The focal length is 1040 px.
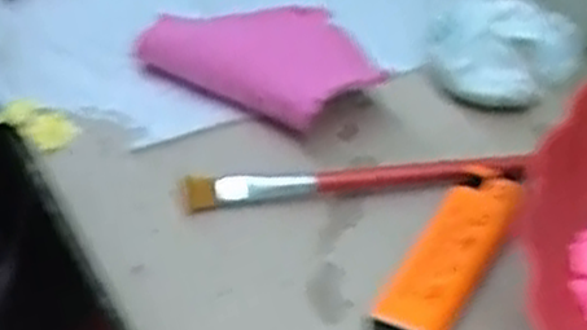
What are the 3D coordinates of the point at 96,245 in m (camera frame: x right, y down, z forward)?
(-0.071, 0.029, 0.373)

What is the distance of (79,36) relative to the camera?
47.5 centimetres

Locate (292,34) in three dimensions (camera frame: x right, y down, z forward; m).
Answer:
(-0.001, -0.054, 0.429)

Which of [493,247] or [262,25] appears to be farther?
[262,25]

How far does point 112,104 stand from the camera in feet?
1.418

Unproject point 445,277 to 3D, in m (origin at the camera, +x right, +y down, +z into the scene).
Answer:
(0.049, 0.037, 0.340)

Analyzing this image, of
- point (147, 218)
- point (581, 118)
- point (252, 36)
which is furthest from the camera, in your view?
point (252, 36)

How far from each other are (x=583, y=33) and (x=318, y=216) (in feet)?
0.430

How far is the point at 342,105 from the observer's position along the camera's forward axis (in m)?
0.420

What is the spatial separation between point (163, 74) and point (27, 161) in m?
0.066

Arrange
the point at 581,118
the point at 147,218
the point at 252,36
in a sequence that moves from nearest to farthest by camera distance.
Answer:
1. the point at 581,118
2. the point at 147,218
3. the point at 252,36

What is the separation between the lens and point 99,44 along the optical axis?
0.467 meters

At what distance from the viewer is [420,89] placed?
425 mm

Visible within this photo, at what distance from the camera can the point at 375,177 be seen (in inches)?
15.18

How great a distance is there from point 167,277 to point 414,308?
3.56 inches

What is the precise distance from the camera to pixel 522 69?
0.413 m

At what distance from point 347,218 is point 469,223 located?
0.045m

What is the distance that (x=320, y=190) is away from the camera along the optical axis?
15.12 inches

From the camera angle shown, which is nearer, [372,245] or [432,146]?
[372,245]

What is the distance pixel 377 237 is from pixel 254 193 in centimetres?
4.9

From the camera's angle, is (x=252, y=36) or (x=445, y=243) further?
(x=252, y=36)

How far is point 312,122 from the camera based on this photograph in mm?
413

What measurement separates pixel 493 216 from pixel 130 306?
129 millimetres
